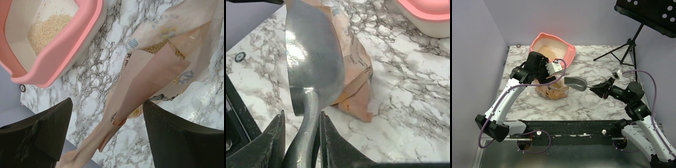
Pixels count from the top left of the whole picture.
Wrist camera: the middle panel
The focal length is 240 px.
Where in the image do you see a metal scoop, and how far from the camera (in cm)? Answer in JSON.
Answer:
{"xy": [312, 56], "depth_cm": 16.4}

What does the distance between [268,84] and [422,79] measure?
14.34 inches

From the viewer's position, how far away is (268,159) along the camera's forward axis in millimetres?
83

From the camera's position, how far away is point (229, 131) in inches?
21.50

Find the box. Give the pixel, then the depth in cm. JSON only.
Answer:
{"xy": [447, 1], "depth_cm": 43.3}

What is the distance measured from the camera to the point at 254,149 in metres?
0.087

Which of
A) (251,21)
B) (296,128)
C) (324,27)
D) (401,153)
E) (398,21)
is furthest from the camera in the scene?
(251,21)

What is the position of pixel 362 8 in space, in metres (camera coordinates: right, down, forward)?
(0.064, -0.200, 0.652)

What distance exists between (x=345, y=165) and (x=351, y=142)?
0.380 m

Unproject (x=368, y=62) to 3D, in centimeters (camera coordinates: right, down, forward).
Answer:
(5.4, -3.9, 44.2)

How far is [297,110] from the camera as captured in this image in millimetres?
160

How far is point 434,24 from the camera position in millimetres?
456

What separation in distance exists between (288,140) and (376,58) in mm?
258

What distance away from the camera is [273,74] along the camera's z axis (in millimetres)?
620

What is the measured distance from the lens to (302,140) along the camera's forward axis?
12.2 centimetres

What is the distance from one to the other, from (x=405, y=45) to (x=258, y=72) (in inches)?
15.02

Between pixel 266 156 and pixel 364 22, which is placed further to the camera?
pixel 364 22

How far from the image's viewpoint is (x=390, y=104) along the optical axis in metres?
0.463

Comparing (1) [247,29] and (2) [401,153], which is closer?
(2) [401,153]
